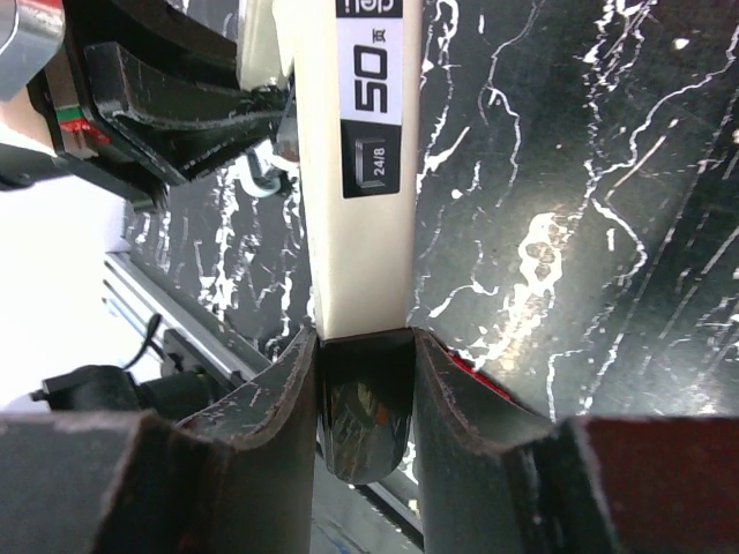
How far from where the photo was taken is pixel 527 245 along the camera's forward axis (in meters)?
0.249

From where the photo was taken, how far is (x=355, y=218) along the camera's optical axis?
11.6cm

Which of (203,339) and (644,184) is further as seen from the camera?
(203,339)

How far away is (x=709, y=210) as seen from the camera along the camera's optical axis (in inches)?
7.67

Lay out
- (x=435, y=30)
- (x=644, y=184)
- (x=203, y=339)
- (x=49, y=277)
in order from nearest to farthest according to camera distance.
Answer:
(x=644, y=184) → (x=435, y=30) → (x=203, y=339) → (x=49, y=277)

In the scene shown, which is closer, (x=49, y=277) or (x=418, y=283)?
(x=418, y=283)

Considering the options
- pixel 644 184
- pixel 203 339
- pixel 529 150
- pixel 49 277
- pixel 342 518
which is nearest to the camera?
pixel 644 184

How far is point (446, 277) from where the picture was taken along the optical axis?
0.935 ft

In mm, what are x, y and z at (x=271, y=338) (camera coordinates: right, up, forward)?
(-93, -52, 410)

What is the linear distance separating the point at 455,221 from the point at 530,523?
0.237 metres

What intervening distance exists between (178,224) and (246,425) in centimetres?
48.3

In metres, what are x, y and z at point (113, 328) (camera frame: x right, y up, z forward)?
(-0.382, -0.068, 0.659)

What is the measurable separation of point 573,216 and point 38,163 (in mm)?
239

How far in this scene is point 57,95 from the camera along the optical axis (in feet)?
0.452

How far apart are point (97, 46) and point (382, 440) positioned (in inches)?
5.99

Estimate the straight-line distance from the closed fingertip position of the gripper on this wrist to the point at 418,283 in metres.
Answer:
0.154

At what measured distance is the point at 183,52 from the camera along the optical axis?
18.0 centimetres

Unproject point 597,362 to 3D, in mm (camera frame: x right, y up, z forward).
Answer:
(115, -42, 231)

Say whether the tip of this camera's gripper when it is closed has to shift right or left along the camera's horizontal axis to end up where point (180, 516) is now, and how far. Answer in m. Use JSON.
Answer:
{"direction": "left", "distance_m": 0.019}

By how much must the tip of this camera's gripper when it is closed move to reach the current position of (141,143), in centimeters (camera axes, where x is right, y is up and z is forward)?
(-8.7, 7.2, 2.1)

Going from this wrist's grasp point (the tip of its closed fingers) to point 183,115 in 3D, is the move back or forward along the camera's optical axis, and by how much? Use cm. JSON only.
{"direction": "forward", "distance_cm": 2.2}

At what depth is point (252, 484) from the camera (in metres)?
0.063

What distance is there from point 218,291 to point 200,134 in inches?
11.10

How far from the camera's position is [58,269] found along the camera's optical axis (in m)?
0.620

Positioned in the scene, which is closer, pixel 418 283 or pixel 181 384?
pixel 418 283

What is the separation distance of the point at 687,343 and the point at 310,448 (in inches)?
7.20

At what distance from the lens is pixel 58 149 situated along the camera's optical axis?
0.471 feet
